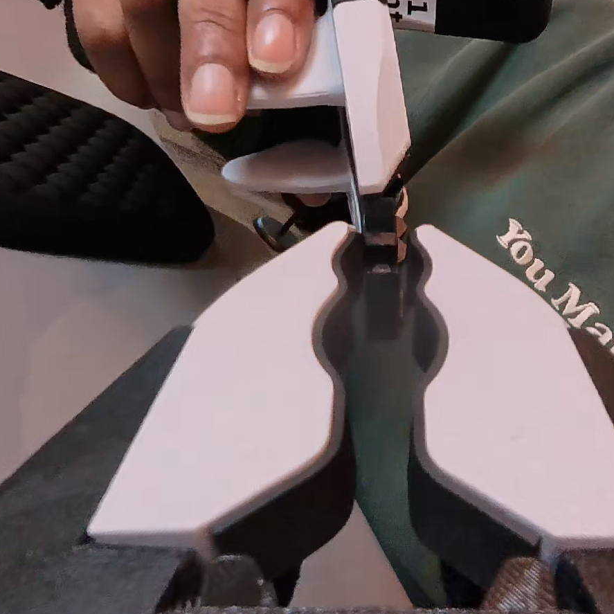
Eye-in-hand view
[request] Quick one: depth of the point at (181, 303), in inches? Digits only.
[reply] 12.5
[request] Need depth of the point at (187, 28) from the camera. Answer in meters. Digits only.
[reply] 0.150
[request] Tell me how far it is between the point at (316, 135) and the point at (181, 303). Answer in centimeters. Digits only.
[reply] 14.7
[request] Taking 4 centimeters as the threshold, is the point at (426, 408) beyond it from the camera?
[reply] yep
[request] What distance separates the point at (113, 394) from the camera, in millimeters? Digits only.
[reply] 86
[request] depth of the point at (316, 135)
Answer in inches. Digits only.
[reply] 8.0
